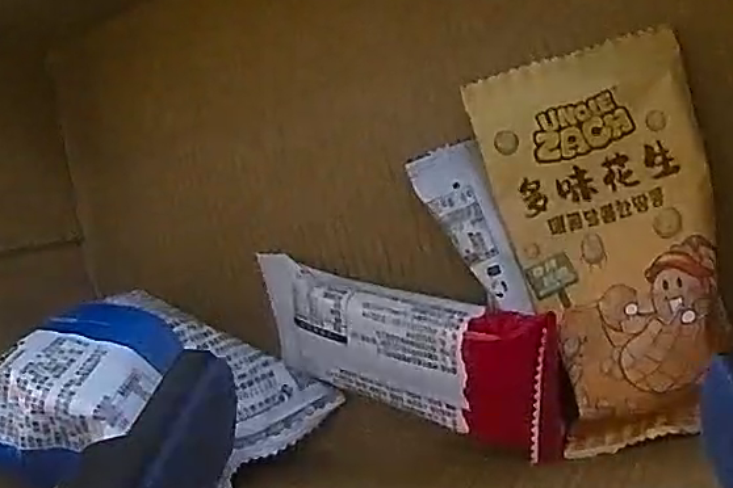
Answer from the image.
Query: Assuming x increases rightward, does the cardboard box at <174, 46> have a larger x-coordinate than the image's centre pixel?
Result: no
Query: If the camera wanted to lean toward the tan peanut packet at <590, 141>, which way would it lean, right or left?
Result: right
